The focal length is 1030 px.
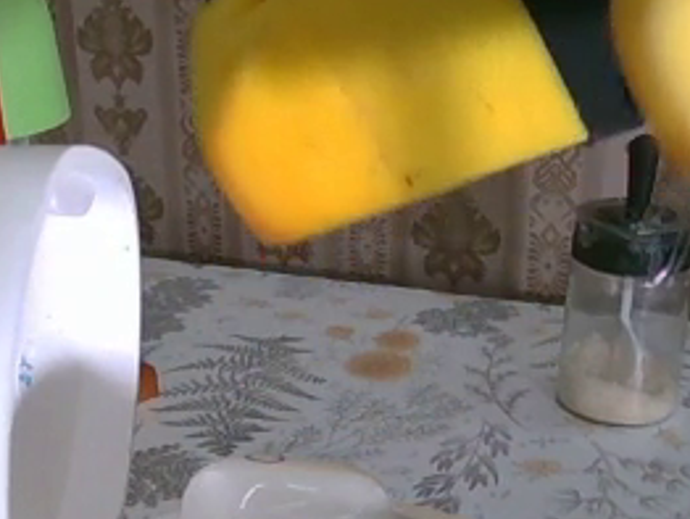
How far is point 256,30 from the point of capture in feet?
0.396

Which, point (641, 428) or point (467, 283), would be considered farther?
point (467, 283)

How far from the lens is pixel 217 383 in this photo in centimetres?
59.7

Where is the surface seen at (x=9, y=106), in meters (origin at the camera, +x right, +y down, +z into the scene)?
(-0.156, -0.070, 0.479)

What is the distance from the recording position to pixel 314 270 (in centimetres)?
83.1

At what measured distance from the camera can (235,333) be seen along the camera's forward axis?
0.667 meters

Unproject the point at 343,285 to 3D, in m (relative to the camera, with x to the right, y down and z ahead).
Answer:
(-0.002, 0.020, 0.752)

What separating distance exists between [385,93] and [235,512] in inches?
2.38

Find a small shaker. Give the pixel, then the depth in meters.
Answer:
(625, 299), 0.527 meters

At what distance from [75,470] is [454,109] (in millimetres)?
70

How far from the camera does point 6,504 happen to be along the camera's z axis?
0.056m

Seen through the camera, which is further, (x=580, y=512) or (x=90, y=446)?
(x=580, y=512)

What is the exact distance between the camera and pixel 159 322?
2.252 feet

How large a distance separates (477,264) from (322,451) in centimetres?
29.9

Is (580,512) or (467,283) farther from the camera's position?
(467,283)

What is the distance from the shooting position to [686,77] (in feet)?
0.219

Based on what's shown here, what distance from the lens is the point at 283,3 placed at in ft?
0.395

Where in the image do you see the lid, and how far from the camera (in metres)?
[3,420], 0.056 metres

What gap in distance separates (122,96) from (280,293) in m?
0.232
